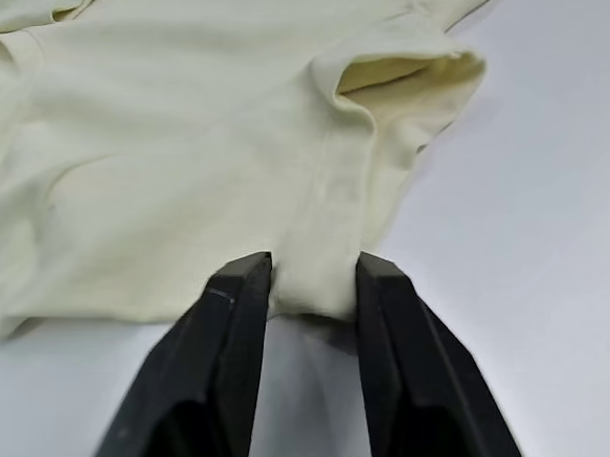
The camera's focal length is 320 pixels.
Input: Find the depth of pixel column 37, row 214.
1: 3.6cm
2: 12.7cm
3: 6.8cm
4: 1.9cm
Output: 2
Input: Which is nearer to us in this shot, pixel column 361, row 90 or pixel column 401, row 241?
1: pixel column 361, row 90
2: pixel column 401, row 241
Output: 2
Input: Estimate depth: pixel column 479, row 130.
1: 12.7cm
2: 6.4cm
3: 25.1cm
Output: 1
